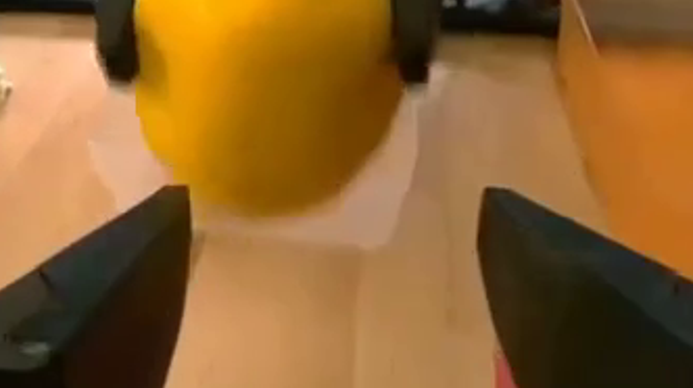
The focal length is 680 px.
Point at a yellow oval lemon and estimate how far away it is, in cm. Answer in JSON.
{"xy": [266, 88], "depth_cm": 9.8}
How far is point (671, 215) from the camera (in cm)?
34.1
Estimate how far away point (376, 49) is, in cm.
10.3
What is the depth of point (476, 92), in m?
0.510
